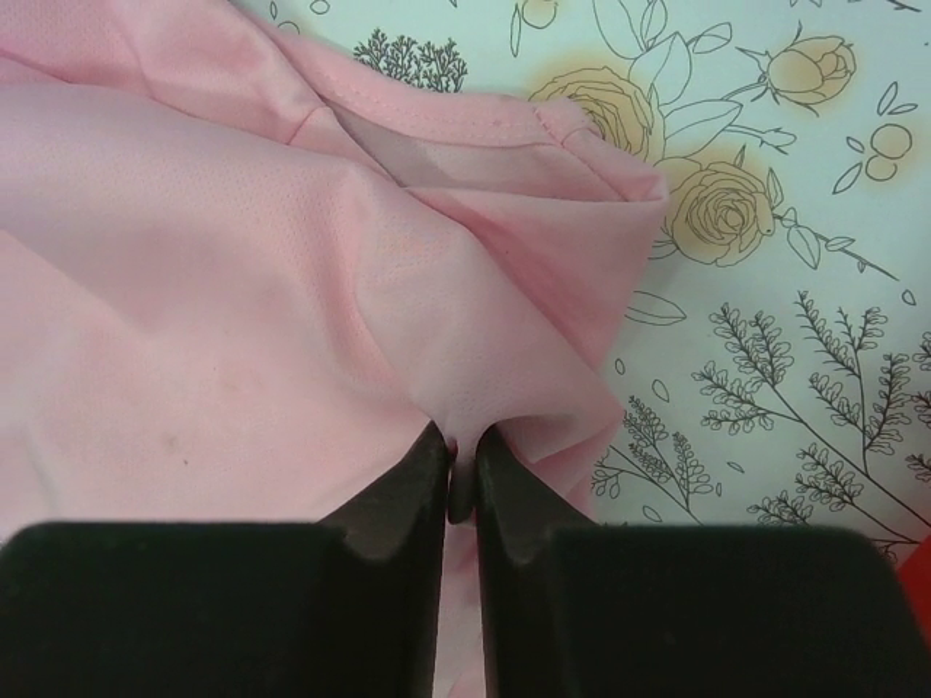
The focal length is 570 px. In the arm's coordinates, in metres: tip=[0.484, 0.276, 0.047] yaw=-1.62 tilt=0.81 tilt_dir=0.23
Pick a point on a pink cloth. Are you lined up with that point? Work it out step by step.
Pink cloth: at (280, 258)
Where the gripper would land if it went straight down: (487, 408)
Gap right in the image ~ -0.047 m
Gap up in the image ~ 0.044 m
Image right, in the arm's axes = (cos(yaw), sin(yaw)) = (cos(-1.62), sin(-1.62)) = (-0.049, -0.999)
Image up, in the arm's axes = (-sin(yaw), cos(yaw)) = (0.999, -0.049)
Move = gap right * image right + gap up * image up = -0.047 * (-0.049, -0.999) + 0.044 * (0.999, -0.049) = (0.046, 0.045) m
Goal = tip + move = (0.484, 0.276) + (0.046, 0.045) = (0.530, 0.321) m
Distance to move = sqrt(0.046**2 + 0.045**2) = 0.064 m
Lined up (within 0.02 m)? 0.064 >= 0.02, so no
